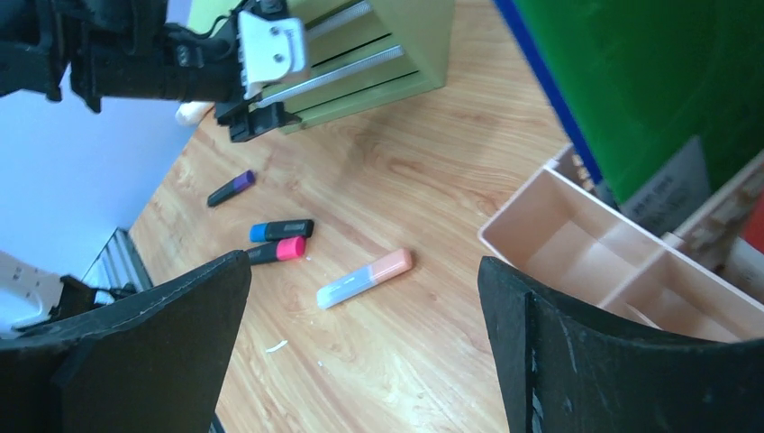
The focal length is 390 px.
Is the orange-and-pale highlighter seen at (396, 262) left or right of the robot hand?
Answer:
Right, as far as I can tell.
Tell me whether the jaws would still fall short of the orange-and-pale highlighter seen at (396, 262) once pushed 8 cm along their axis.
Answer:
yes
